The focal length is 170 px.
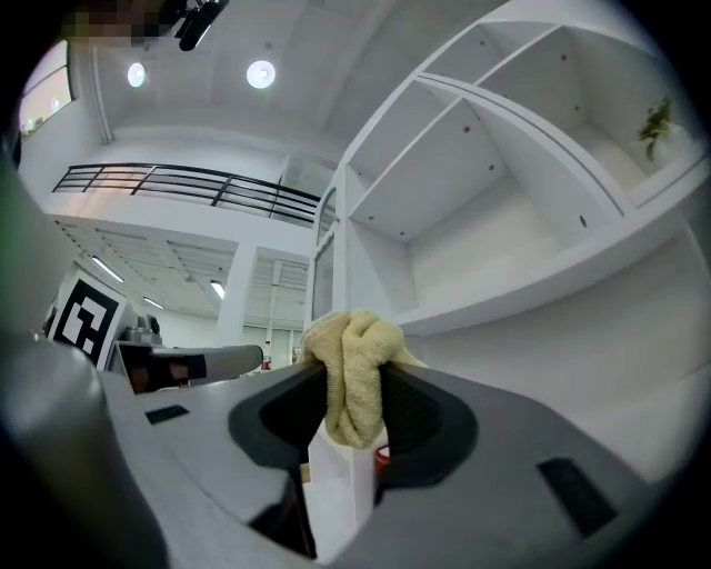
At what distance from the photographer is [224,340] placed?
124.9 cm

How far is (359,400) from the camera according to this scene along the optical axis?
9.2 centimetres

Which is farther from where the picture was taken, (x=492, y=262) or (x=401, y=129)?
(x=401, y=129)

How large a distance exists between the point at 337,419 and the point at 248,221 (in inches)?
90.29

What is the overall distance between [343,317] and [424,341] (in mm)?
407

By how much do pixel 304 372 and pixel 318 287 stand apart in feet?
1.533

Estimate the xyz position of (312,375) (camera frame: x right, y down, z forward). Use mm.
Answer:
(-24, 52, 84)

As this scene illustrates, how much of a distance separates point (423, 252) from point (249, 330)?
687.0 cm

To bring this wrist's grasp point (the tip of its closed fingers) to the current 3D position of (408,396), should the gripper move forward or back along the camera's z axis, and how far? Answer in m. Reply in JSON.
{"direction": "back", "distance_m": 0.035}

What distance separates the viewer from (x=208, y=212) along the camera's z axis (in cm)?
156.2

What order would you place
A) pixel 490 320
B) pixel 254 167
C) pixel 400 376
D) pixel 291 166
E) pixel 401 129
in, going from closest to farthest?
1. pixel 400 376
2. pixel 490 320
3. pixel 401 129
4. pixel 254 167
5. pixel 291 166

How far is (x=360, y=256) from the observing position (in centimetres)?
42.1

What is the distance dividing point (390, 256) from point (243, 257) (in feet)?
5.783

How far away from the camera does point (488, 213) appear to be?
1.115ft

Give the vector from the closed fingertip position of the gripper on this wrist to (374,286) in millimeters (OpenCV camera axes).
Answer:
(53, -41, 301)

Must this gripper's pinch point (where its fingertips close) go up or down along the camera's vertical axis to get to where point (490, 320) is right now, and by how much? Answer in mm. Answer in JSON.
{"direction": "down", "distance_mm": 33}

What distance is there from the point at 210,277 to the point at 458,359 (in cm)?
395.5

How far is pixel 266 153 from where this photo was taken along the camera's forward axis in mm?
2703

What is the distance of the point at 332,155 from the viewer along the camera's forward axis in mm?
3018

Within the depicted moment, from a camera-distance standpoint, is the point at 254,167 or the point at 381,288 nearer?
the point at 381,288

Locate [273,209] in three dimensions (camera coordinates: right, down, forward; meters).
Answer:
(-1.300, -1.140, 2.373)

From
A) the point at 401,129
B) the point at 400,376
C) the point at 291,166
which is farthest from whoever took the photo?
the point at 291,166

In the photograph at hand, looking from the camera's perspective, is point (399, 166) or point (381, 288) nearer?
point (399, 166)

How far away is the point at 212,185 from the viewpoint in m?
1.954

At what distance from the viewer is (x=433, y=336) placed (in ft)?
1.412

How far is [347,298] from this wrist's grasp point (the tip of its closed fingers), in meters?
0.245

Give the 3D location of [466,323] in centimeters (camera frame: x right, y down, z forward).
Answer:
(22.1, 8.6, 29.6)
